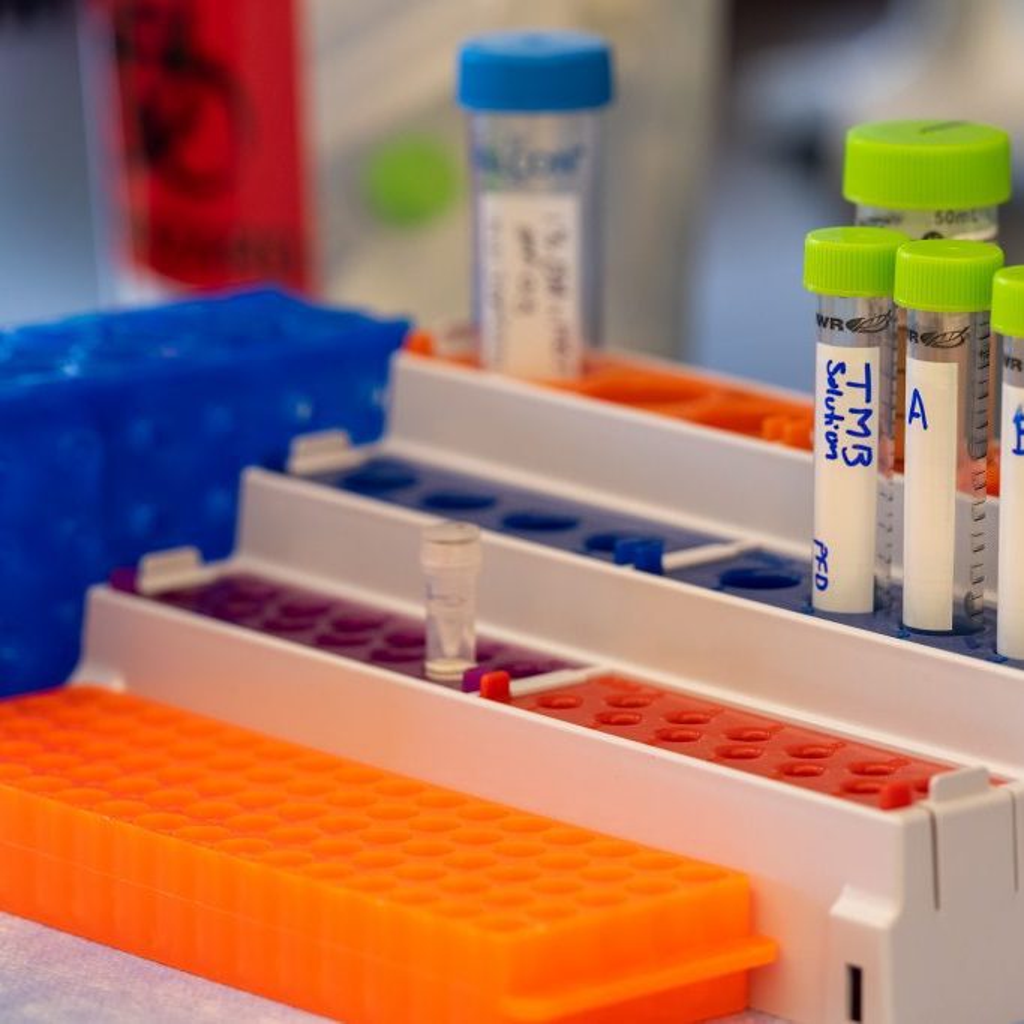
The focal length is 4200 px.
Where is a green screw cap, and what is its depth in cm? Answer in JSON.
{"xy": [927, 165], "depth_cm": 87.9}
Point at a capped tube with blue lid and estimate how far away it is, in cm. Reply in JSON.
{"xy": [537, 197], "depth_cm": 99.6}
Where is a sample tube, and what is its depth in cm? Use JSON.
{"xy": [946, 431], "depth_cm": 83.3}
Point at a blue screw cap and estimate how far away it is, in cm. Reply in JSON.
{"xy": [535, 72], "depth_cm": 98.6}
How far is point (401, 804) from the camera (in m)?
0.85
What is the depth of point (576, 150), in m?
1.00
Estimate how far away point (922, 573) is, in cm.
84.4
